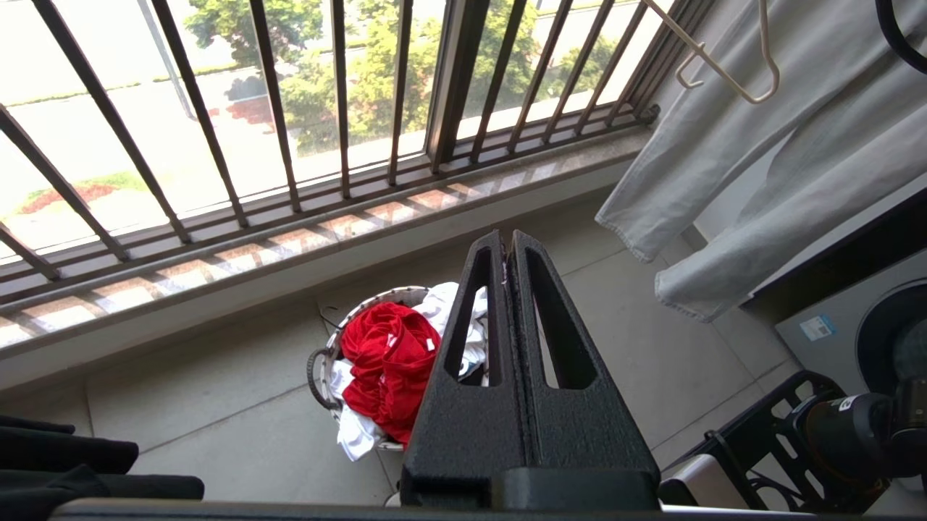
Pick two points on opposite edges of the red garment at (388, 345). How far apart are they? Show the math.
True size ~ 25.5 cm
Endpoints: (366, 415), (402, 305)
Size in pixels = sqrt((402 - 366)**2 + (415 - 305)**2) = 116 px
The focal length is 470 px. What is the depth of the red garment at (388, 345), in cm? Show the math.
Distance from the camera = focal length * true size / size in pixels = 470 * 25.5 / 116 = 103.3 cm
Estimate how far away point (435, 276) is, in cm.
155.5
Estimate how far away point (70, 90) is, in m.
0.749
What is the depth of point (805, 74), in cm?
71.2
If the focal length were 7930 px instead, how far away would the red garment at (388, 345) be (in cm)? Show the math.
Distance from the camera = focal length * true size / size in pixels = 7930 * 25.5 / 116 = 1743.2 cm
